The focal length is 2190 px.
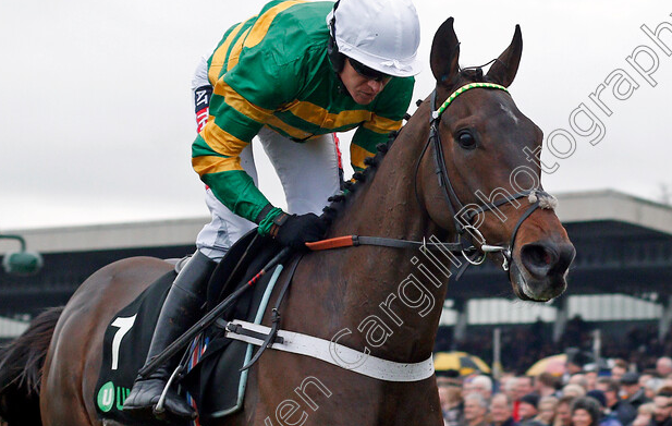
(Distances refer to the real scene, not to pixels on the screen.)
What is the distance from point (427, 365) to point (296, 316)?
0.50 meters

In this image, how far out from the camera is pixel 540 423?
14282 millimetres

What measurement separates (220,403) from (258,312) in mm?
349

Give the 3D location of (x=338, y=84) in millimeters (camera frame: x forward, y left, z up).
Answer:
(7655, -8, 450)

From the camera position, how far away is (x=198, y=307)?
26.7ft

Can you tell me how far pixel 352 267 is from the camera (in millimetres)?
7213

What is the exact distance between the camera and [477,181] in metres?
6.46

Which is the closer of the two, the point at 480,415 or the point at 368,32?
the point at 368,32

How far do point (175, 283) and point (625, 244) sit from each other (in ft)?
113

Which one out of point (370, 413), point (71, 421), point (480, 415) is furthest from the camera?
point (480, 415)

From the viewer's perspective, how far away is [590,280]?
46.8 m

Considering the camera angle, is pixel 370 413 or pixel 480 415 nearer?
pixel 370 413

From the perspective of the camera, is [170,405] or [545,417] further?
[545,417]

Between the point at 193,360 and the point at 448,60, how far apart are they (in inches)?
66.0

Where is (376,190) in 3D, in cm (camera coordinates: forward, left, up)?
(729, -13, 8)

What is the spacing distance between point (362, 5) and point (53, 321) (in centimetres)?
441

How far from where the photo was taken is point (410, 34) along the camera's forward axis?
728cm

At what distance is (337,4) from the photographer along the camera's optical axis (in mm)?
7341

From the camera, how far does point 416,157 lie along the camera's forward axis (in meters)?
7.02

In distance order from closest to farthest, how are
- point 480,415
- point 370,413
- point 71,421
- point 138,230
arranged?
1. point 370,413
2. point 71,421
3. point 480,415
4. point 138,230

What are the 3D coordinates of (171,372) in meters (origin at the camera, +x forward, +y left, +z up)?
(8.07, 0.61, -0.59)

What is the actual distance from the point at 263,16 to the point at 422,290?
1562mm

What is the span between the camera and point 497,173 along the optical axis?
638 cm
